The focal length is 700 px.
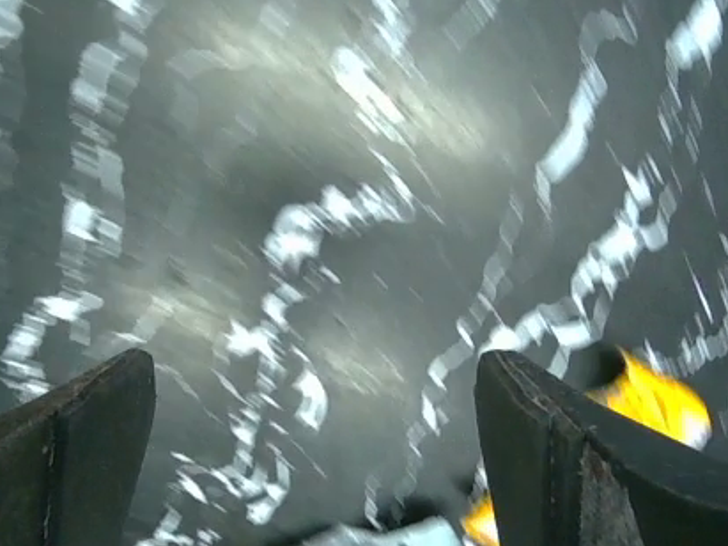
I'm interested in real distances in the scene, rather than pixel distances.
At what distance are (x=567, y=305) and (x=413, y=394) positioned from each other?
0.265 feet

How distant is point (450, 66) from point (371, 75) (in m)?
0.03

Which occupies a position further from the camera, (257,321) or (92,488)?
(257,321)

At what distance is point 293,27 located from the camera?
286 millimetres

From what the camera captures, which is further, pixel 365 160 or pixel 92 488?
pixel 365 160

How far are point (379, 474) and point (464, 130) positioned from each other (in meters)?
0.16

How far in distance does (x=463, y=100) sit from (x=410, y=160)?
0.03 meters

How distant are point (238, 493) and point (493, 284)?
152 millimetres

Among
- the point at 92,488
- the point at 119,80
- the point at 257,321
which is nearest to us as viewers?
the point at 92,488

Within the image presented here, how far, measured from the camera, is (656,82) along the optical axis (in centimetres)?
30.1

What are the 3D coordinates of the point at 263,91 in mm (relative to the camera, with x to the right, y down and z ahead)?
(-42, -75, 289)

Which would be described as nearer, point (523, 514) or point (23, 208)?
point (523, 514)

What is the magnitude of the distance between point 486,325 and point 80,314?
179 millimetres

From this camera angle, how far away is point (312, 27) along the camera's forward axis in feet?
0.94

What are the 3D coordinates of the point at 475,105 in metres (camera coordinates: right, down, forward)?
(0.047, -0.071, 0.297)

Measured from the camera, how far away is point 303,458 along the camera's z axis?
1.055 feet

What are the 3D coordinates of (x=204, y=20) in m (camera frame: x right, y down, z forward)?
(-0.065, -0.102, 0.282)

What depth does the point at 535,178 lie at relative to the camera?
30.5cm

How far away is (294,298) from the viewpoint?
1.007 ft

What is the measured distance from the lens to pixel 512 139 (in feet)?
0.99

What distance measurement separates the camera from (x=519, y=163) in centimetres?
30.3

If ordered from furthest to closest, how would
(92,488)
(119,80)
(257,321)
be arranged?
(257,321)
(119,80)
(92,488)

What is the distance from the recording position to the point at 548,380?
120 mm
